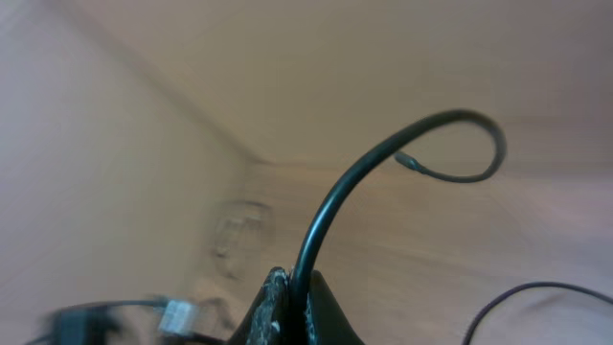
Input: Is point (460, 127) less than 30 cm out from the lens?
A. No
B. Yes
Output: A. No
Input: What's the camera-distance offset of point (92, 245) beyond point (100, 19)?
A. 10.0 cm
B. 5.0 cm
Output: A. 10.0 cm
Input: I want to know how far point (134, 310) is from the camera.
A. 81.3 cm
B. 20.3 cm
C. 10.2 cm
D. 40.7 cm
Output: A. 81.3 cm
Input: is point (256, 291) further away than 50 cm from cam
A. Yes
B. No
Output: A. Yes
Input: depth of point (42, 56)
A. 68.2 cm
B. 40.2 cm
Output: A. 68.2 cm
